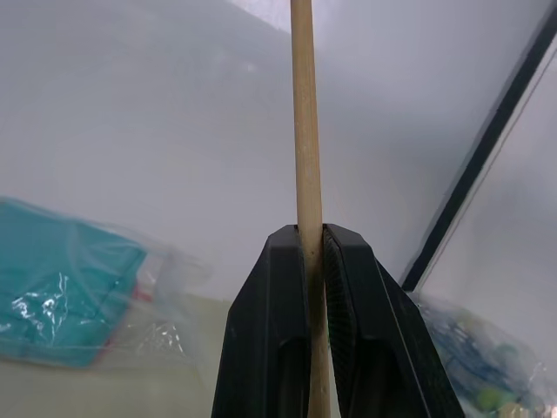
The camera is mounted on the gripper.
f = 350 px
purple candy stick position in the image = No purple candy stick in view.
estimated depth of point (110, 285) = 0.369 m.
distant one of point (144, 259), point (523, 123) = Point (523, 123).
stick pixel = (305, 131)
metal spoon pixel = Not in view.
